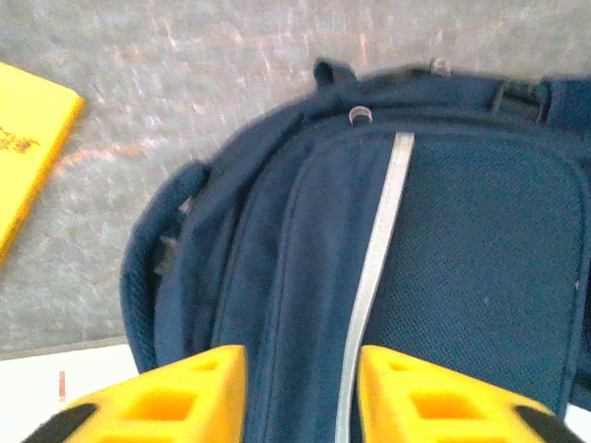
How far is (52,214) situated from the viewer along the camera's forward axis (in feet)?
1.039

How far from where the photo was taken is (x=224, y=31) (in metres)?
0.339

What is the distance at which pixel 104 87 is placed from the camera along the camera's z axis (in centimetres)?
33.4

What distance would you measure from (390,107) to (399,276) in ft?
0.331

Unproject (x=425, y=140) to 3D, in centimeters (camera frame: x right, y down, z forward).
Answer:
(6.9, -4.3, 20.2)

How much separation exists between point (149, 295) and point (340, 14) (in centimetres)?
28.3

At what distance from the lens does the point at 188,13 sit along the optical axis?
0.344 meters

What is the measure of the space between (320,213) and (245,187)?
5.0cm

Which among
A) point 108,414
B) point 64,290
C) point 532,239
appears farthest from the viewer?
point 64,290

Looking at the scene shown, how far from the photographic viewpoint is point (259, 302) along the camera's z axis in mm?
219

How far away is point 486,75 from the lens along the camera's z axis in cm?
32.2

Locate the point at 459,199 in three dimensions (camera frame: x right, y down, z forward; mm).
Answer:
(85, -11, 197)

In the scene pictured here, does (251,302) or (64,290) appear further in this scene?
(64,290)

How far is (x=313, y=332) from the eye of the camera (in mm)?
203

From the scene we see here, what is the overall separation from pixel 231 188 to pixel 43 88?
218 millimetres

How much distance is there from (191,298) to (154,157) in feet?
0.502

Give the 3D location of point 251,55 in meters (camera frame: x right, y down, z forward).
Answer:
(-0.038, -0.145, 0.334)

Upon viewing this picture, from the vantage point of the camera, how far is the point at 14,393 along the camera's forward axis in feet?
0.942

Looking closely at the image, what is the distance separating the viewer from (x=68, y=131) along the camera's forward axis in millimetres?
325

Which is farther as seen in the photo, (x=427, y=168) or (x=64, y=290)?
(x=64, y=290)

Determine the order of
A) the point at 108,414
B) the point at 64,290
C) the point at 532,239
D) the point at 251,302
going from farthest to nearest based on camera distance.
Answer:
the point at 64,290, the point at 251,302, the point at 532,239, the point at 108,414

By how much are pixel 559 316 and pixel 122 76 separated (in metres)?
0.363

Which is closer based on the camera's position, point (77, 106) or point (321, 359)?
point (321, 359)
